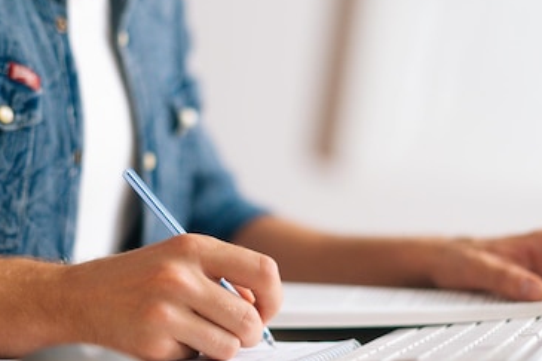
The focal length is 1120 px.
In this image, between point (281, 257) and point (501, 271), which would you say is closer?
point (501, 271)

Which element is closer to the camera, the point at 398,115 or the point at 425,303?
the point at 425,303

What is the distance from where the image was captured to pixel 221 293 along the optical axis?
0.76 meters

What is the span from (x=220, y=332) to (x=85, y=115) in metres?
0.58

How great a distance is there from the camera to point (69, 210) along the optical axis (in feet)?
4.05

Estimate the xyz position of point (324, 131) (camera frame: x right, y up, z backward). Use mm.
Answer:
(107, 98, -2255)

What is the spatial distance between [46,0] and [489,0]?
46.2 inches

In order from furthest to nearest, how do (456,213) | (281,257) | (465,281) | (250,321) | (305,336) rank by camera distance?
(456,213) > (281,257) > (465,281) > (305,336) > (250,321)

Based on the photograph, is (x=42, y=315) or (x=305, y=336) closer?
(x=42, y=315)

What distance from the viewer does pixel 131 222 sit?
54.6 inches

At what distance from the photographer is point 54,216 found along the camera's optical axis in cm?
121

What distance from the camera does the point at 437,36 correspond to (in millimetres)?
2206

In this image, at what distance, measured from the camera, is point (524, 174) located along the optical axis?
218 centimetres

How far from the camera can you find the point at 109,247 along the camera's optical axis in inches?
53.4

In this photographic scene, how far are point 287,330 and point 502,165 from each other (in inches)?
51.5

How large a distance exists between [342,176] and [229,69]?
1.02ft

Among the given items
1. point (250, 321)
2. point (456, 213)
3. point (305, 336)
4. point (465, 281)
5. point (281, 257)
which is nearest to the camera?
point (250, 321)

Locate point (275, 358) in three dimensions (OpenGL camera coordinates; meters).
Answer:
(0.00, -0.12, -0.76)

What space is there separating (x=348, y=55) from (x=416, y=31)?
0.46 ft

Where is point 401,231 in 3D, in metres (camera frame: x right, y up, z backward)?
(0.26, -0.10, -2.22)

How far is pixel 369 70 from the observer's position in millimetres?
2237

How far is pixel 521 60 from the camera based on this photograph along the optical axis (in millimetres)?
2174

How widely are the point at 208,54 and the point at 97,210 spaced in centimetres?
99
